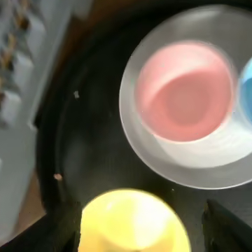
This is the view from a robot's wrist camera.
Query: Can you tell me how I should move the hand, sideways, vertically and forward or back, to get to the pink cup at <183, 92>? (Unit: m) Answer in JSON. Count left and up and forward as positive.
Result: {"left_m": -0.046, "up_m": 0.001, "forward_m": 0.169}
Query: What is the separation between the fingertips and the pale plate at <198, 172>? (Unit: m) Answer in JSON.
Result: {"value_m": 0.166}
